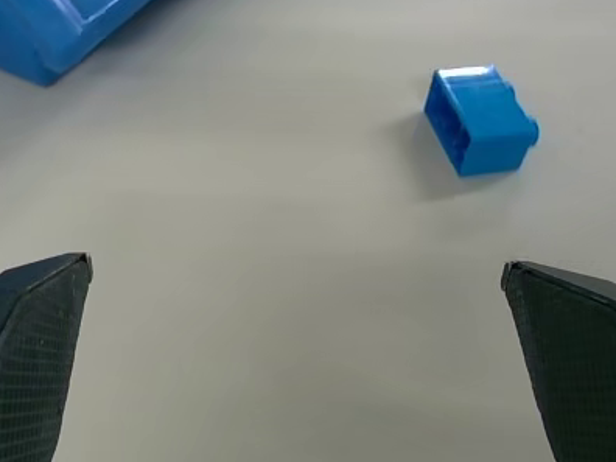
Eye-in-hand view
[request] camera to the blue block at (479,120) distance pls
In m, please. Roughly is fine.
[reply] 0.18
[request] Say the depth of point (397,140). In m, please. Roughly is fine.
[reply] 0.19
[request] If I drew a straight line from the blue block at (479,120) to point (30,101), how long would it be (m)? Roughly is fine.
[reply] 0.14
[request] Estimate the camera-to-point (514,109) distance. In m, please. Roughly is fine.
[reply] 0.18
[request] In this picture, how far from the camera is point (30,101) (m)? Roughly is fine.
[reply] 0.19
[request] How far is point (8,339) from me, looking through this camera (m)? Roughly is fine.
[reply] 0.07
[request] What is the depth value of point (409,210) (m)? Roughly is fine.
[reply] 0.17
